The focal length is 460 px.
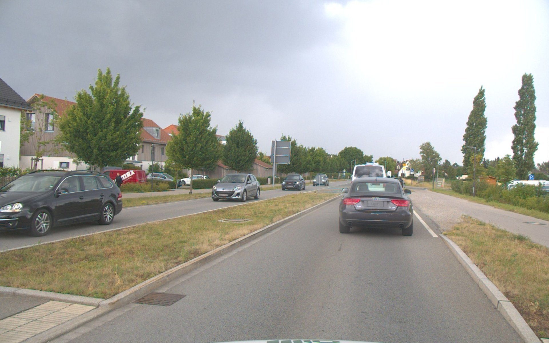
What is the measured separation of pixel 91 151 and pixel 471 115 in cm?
6425

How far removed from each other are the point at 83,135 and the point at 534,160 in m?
68.4

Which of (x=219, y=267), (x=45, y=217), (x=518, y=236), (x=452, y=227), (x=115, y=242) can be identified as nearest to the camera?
(x=219, y=267)

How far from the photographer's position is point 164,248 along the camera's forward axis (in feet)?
28.3

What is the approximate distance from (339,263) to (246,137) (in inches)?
1611

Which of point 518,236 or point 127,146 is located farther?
point 127,146

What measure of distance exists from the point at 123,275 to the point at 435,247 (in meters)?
6.42

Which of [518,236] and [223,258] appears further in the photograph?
[518,236]

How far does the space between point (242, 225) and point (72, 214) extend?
13.9 feet

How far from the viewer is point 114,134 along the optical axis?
79.5 ft

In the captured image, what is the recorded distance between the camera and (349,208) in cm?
1097

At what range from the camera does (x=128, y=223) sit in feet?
44.1

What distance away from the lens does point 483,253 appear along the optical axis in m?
8.41

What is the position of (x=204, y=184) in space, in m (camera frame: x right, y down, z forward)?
(-8.65, 1.73, 53.94)

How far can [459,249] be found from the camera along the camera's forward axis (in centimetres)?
889

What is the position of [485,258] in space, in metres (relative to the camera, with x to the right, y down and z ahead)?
(3.22, 1.33, 7.20)

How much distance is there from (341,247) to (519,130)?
2807 inches

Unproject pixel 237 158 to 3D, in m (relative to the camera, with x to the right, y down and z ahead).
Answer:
(-4.35, -1.00, 47.86)

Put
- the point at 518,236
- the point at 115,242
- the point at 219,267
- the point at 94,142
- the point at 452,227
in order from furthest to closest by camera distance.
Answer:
the point at 94,142 → the point at 452,227 → the point at 518,236 → the point at 115,242 → the point at 219,267

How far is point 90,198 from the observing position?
12.1 metres

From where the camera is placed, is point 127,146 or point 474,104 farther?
point 474,104

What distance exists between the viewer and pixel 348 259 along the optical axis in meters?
8.23

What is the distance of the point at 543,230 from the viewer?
14104mm
